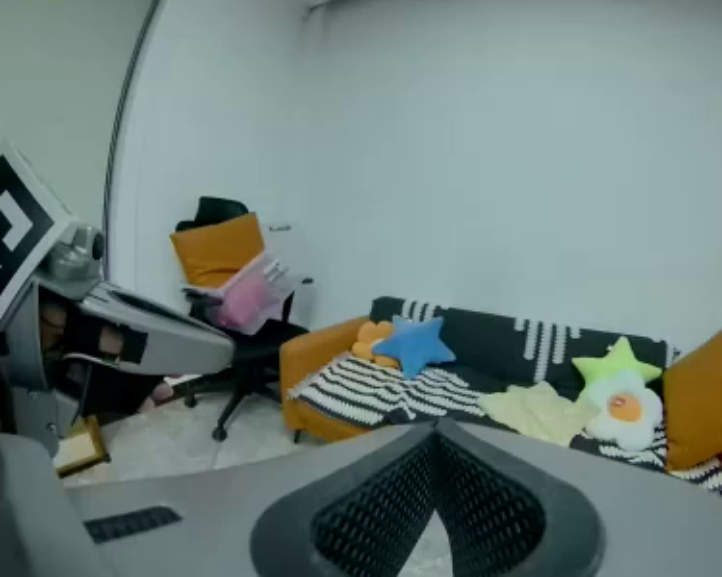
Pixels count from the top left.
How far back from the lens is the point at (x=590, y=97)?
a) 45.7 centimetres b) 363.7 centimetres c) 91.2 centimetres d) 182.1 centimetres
c)
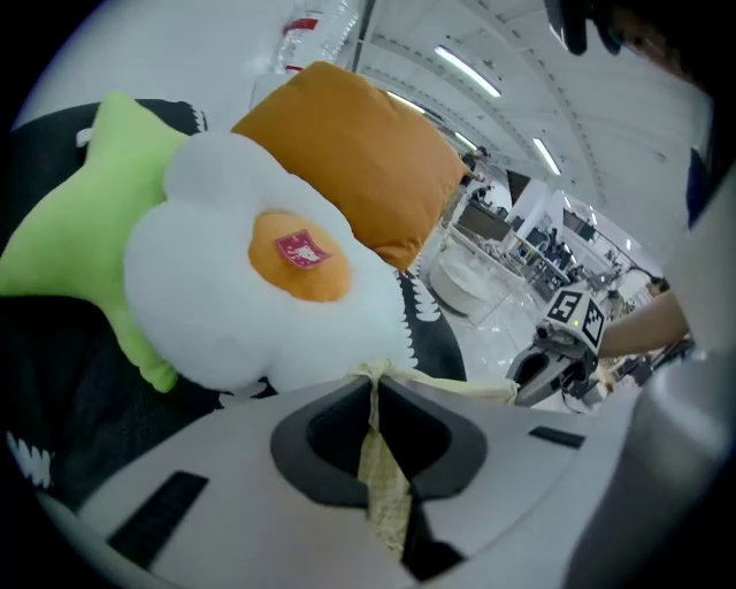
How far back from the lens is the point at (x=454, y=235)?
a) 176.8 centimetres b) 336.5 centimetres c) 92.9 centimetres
c)
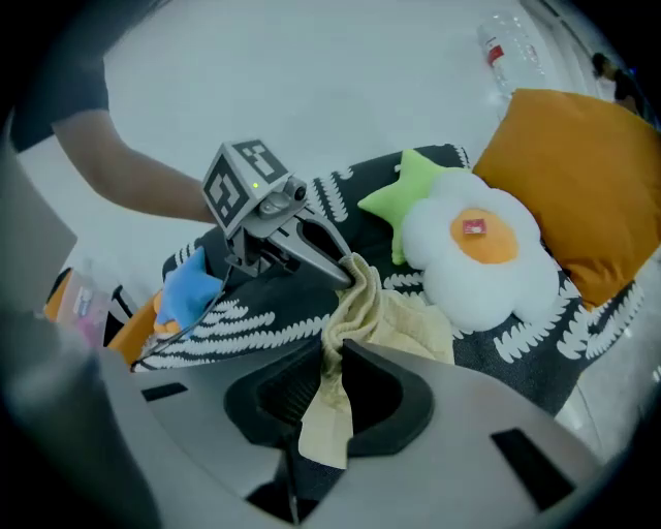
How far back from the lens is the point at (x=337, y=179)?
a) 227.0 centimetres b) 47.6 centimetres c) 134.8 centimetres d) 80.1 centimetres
b)
